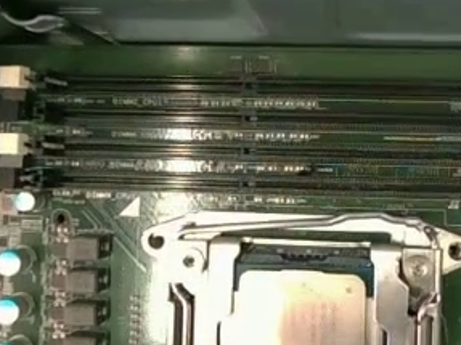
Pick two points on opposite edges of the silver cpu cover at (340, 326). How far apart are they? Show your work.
Physical size ≈ 8.2 cm
Endpoints: (172, 325), (440, 328)
Size in the image = √((440 − 172)² + (328 − 325)²) = 268 px
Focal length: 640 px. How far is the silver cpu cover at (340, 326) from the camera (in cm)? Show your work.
Distance from the camera = focal length × physical size / size in the image = 640 × 8.2 / 268 = 19.6 cm
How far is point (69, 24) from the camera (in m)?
0.194
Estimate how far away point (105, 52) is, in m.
0.205
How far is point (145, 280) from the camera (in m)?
0.201
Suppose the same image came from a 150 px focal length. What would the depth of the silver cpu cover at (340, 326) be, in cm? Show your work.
Distance from the camera = focal length × physical size / size in the image = 150 × 8.2 / 268 = 4.6 cm
